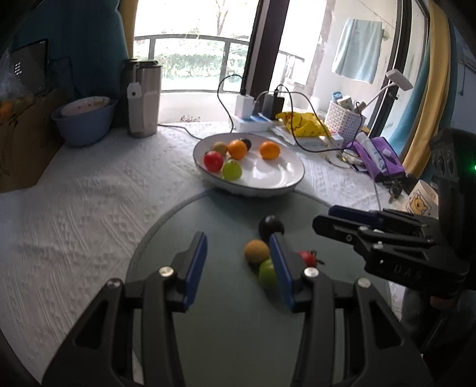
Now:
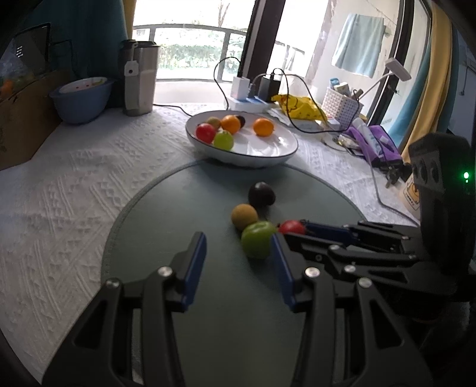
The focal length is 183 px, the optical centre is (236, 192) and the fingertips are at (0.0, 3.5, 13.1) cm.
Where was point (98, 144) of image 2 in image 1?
[105, 171]
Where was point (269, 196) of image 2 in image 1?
[278, 228]
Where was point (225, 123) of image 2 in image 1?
[232, 148]
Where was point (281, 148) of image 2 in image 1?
[289, 176]
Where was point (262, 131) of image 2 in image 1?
[268, 155]
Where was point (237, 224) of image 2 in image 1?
[250, 260]
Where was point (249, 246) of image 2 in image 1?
[265, 278]
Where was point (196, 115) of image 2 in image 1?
[203, 140]
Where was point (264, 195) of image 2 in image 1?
[274, 228]
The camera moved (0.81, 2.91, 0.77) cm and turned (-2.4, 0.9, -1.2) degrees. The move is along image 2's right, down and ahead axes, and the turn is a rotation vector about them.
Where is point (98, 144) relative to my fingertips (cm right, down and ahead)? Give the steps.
In image 1: (105, 171)
Lens distortion: too large to triangulate
Depth by eye ≈ 22.6 cm
Right of the camera ≈ -22.4 cm
Down from the camera ≈ -7.7 cm
Offset = (right, down, depth) - fingertips = (-22.4, -7.7, 22.6) - (0.0, 3.5, 13.1) = (-22.4, -11.2, 9.5) cm
Is that point where the fingertips would close? no
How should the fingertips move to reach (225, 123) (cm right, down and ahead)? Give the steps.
In image 1: (232, 148)
Lens distortion: too large to triangulate
Depth by eye ≈ 28.2 cm
Right of the camera ≈ -1.8 cm
Down from the camera ≈ -11.2 cm
Offset = (right, down, depth) - fingertips = (-1.8, -11.2, 28.2) - (0.0, 3.5, 13.1) = (-1.8, -14.7, 15.1) cm
Is that point where the fingertips would close? no
